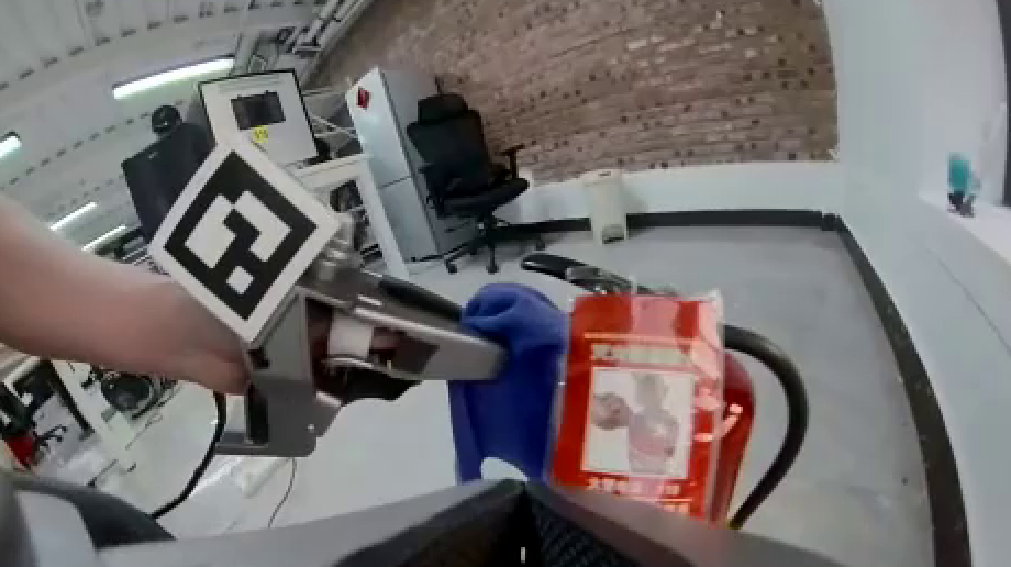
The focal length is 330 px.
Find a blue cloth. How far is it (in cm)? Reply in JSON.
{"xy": [502, 418], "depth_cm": 19.4}
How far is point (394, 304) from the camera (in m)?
0.17
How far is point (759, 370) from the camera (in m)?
0.71
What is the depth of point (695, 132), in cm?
162.1
